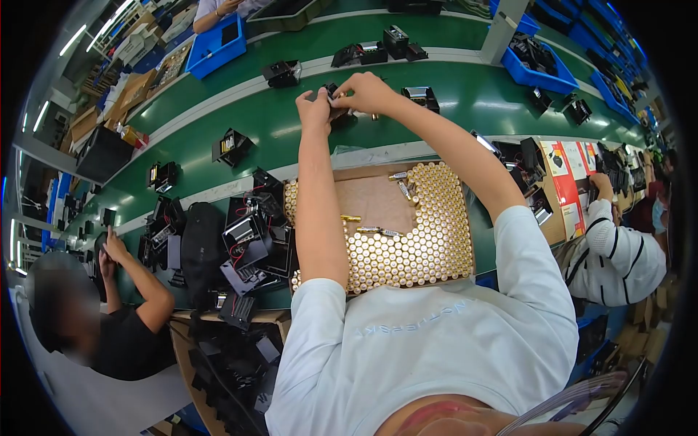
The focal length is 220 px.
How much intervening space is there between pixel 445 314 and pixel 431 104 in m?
0.512

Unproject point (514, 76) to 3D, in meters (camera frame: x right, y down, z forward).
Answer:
(0.623, -0.539, 0.499)

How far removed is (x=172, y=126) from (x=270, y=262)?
0.733m

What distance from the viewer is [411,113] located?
337 millimetres

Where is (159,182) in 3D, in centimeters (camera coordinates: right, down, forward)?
(-64.3, -14.2, 56.1)

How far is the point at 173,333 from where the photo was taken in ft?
1.477

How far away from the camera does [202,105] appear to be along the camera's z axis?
0.586m

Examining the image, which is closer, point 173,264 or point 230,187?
point 173,264

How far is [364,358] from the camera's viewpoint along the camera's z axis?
219 millimetres

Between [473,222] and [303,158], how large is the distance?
395 millimetres

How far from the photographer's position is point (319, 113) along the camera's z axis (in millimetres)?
395

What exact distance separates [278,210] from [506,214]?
37.8 centimetres

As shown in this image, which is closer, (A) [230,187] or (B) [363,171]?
(B) [363,171]

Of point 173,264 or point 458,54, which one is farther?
point 458,54

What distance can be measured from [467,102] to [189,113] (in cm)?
119.5

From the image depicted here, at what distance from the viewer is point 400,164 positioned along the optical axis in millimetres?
470

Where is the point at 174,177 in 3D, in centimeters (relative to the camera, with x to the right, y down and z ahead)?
(-57.7, -15.5, 57.6)

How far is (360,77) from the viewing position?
0.357 m

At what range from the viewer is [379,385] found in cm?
17.6

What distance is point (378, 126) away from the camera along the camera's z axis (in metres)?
0.566

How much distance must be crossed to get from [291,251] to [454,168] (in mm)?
321
